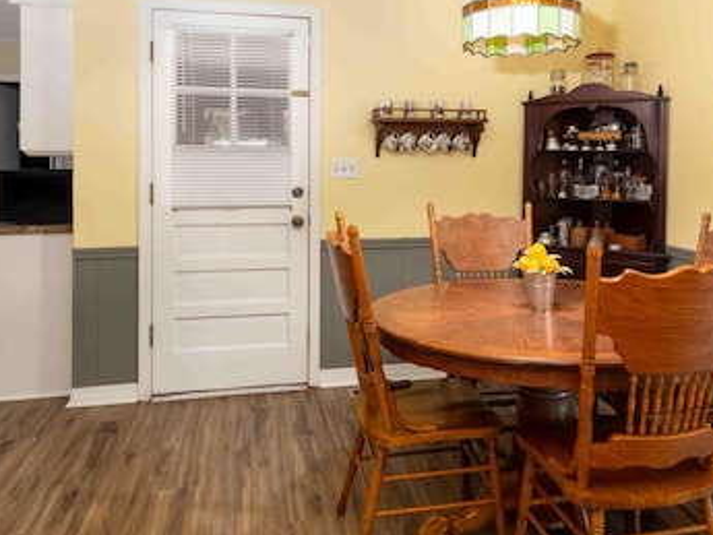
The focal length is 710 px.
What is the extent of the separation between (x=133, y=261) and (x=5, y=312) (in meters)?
0.73

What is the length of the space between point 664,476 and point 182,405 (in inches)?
103

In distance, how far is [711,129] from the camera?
3248mm

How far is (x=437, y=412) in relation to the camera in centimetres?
224

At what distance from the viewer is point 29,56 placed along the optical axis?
3.81 metres

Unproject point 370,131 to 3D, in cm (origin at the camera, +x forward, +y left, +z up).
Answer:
(390, -9, 76)

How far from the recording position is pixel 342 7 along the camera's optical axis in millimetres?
3809

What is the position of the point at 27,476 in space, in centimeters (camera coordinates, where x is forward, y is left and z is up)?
(294, 128, -81)

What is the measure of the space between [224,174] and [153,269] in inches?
24.2

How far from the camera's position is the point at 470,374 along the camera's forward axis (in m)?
1.86

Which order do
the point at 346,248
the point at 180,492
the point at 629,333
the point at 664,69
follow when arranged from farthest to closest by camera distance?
the point at 664,69 → the point at 180,492 → the point at 346,248 → the point at 629,333

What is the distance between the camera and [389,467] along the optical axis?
290cm

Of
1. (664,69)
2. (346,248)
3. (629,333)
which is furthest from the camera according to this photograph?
(664,69)

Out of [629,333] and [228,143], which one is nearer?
[629,333]

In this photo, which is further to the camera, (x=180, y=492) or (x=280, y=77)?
(x=280, y=77)

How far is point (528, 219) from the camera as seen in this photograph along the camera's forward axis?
315 centimetres

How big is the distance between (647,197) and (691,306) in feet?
7.58

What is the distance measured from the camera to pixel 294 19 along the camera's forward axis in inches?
149

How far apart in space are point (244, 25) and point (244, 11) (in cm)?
7

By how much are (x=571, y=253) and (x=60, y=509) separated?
2.67m

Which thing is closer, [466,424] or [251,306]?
[466,424]

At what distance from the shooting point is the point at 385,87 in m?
3.90

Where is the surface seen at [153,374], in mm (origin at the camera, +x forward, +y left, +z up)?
(3850, 1051, -558)
